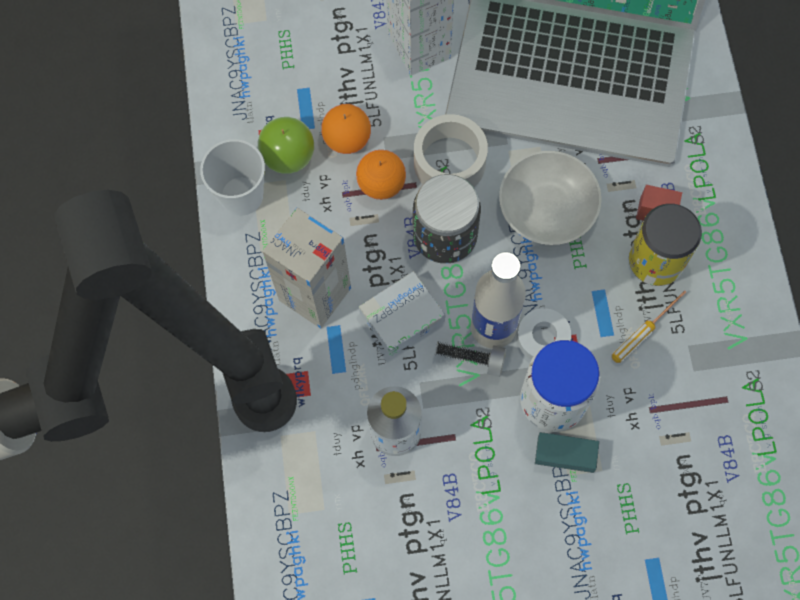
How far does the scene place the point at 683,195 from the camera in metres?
1.654

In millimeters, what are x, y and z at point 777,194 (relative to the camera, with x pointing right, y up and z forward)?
(744, 208, 2426)

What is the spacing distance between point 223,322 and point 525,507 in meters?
0.500

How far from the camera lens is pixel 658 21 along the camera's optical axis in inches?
67.78

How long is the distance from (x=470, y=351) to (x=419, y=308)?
8.6 cm

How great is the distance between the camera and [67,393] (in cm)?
110.3

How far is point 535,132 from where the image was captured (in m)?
1.673

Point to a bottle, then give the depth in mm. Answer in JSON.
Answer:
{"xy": [498, 303], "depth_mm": 1440}

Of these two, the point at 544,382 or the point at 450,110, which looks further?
the point at 450,110

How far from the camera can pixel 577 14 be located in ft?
5.678

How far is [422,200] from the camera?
1.538m

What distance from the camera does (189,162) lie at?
2.464m

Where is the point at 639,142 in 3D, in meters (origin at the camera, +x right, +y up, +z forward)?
(0.324, 0.213, 1.667)

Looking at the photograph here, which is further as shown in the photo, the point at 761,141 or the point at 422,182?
the point at 761,141

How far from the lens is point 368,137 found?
5.415ft

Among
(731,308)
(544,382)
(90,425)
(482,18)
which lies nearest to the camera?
(90,425)

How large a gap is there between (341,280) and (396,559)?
0.352 metres

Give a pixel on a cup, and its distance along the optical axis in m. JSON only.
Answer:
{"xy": [234, 175], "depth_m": 1.660}

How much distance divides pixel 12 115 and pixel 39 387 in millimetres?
1522
